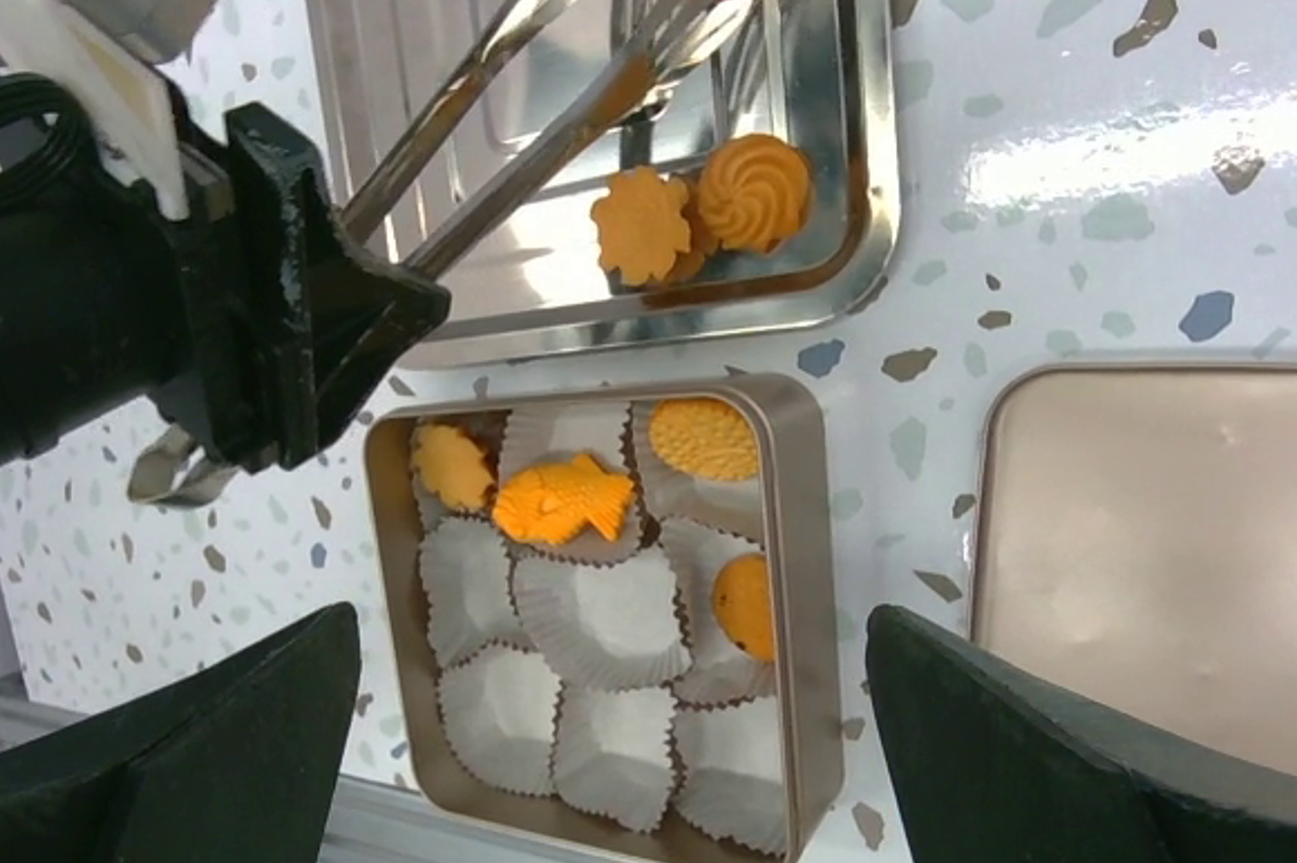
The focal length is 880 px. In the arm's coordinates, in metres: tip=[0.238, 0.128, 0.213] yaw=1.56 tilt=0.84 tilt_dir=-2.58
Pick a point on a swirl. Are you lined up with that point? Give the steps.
Swirl: at (752, 206)
Where the gripper would land if it went straight down: (906, 476)
Gap right in the image ≈ -0.055 m
Gap up in the image ≈ 0.095 m
Image right, in the arm's axes = (cos(yaw), sin(yaw)) = (cos(1.56), sin(1.56)) = (0.011, 1.000)
Image up, in the arm's axes = (-sin(yaw), cos(yaw)) = (-1.000, 0.011)
Move = gap right × image right + gap up × image up = -0.055 × (0.011, 1.000) + 0.095 × (-1.000, 0.011) = (-0.096, -0.054) m
New position = tip + move = (0.238, 0.128) + (-0.096, -0.054) = (0.142, 0.074) m
Distance to move = √((-0.096)² + (-0.054)²) = 0.110 m
Lined up (within 0.02 m)? 0.110 ≥ 0.02, so no
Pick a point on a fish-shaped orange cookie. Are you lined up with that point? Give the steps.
Fish-shaped orange cookie: at (548, 501)
Where the gripper would land if it went straight down: (906, 476)
Gap right in the image ≈ -0.139 m
Gap up in the image ≈ -0.017 m
Image right, in the arm's axes = (cos(yaw), sin(yaw)) = (cos(1.56), sin(1.56)) = (0.011, 1.000)
Image up, in the arm's axes = (-sin(yaw), cos(yaw)) = (-1.000, 0.011)
Move = gap right × image right + gap up × image up = -0.139 × (0.011, 1.000) + (-0.017) × (-1.000, 0.011) = (0.015, -0.139) m
New position = tip + move = (0.238, 0.128) + (0.015, -0.139) = (0.253, -0.011) m
Distance to move = √(0.015² + (-0.139)²) = 0.140 m
Lined up (within 0.02 m)? 0.140 ≥ 0.02, so no
